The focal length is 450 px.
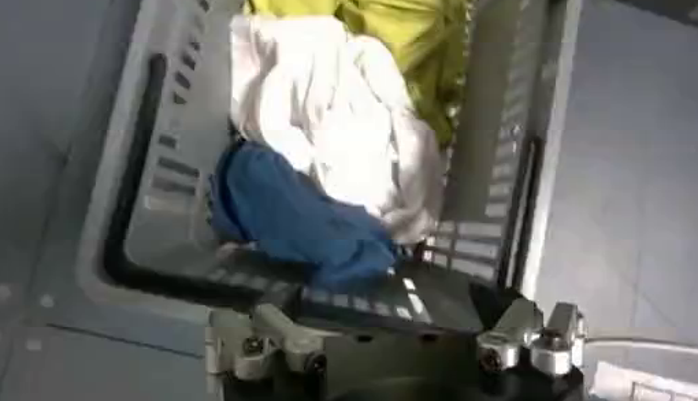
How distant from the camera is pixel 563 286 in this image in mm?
427

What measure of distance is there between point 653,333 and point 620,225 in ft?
0.35

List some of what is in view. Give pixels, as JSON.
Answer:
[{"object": "grey laundry basket", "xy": [136, 166]}]

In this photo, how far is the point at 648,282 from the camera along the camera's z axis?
1.406ft

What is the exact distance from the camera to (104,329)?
384mm

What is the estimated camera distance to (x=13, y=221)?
0.39 m

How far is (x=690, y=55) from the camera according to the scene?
1.452 feet

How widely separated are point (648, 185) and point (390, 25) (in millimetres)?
299

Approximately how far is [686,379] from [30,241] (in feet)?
1.99

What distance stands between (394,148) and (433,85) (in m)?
0.08

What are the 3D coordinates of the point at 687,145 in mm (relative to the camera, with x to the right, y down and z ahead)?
(341, -55, 436)

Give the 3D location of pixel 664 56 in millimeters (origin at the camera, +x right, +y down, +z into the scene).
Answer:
(323, -147, 442)

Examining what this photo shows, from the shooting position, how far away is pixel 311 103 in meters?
0.35

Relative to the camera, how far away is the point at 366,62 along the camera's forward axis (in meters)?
0.36

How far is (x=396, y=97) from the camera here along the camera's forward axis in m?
0.37
